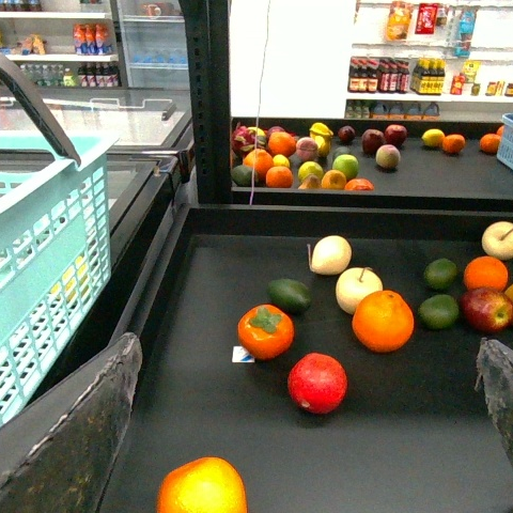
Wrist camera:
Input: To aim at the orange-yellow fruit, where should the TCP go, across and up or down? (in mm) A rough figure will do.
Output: 78 to the left / 345 down
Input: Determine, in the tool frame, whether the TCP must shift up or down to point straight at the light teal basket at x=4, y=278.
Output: down
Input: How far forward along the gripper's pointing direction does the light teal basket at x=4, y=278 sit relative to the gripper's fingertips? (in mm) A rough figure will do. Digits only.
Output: 202
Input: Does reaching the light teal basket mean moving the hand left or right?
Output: left
